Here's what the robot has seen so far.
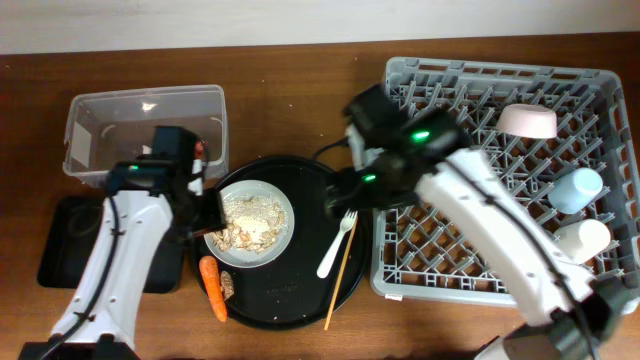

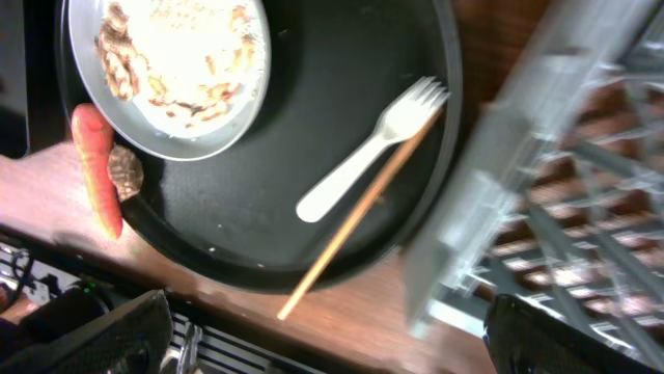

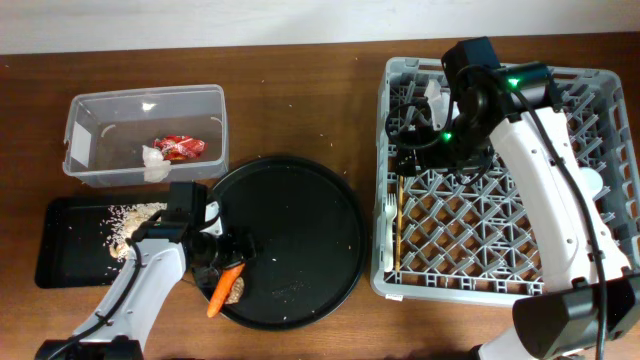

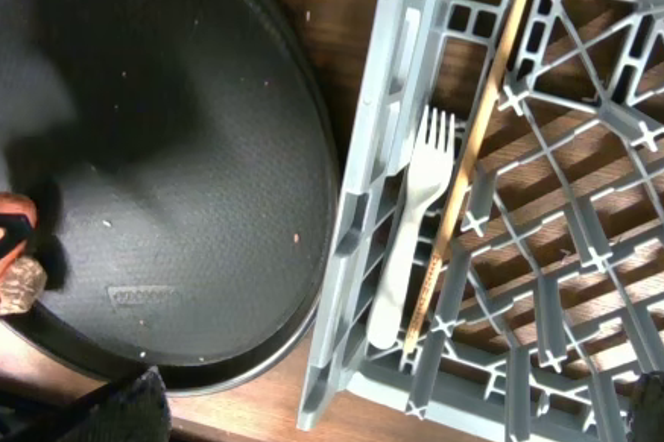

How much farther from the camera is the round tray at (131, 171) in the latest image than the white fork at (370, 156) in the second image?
0.080 m
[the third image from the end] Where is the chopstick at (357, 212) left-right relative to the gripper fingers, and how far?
Right by 0.023 m
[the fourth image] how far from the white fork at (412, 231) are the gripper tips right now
Around 0.197 m
